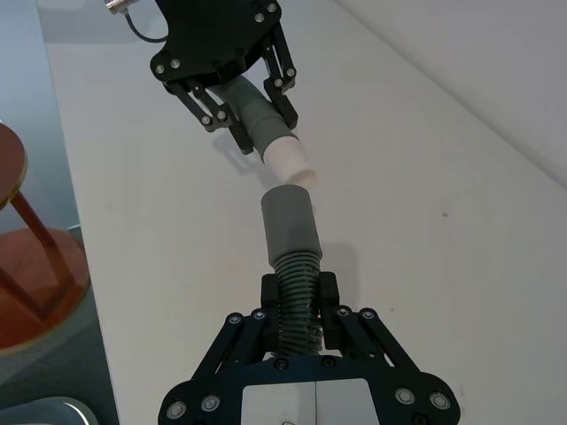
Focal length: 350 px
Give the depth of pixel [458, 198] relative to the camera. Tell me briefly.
Relative to the camera, pixel [458, 198] sits at a depth of 37.2 centimetres.

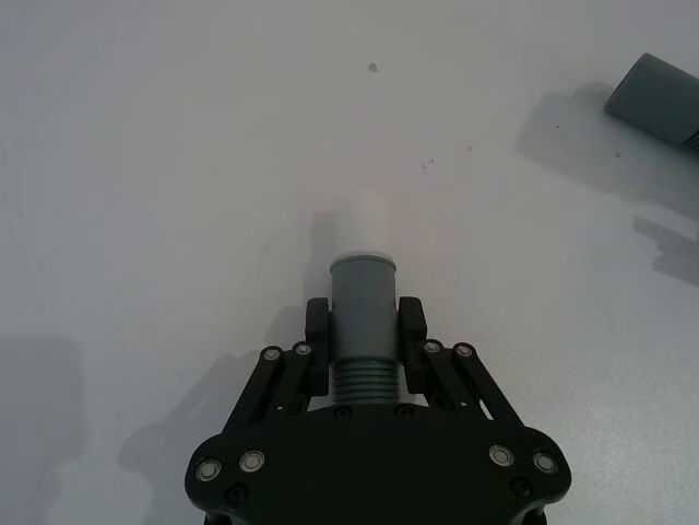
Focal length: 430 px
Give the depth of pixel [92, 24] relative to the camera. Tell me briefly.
Relative to the camera, pixel [92, 24] sits at a depth of 23.2 centimetres.

